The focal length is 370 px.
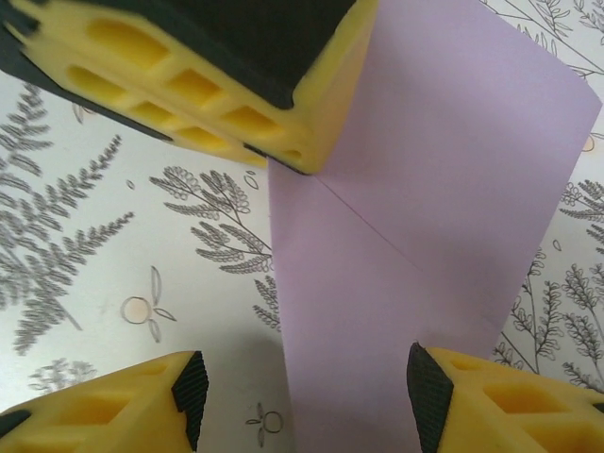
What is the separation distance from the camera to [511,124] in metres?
0.145

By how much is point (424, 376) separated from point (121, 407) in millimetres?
64

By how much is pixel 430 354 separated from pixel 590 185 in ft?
0.369

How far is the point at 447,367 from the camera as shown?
0.077 m

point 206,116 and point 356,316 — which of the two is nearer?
point 206,116

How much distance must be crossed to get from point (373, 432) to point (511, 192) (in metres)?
0.098

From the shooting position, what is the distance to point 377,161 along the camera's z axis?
0.439 ft

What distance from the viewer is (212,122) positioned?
0.222 ft

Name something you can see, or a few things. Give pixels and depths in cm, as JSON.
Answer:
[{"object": "sheet", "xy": [425, 189], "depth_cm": 13.3}]

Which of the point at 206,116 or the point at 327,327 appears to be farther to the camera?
the point at 327,327

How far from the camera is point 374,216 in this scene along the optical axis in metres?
0.128

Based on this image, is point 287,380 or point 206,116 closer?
point 206,116

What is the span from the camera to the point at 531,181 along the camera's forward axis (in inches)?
5.50

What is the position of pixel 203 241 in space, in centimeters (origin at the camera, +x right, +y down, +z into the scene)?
(-3.3, 0.5, 11.9)

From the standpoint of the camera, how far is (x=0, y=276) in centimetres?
10.8

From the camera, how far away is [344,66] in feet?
0.212

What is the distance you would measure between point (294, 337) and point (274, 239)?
32mm

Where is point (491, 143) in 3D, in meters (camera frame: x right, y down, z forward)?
(0.072, -0.032, 0.142)
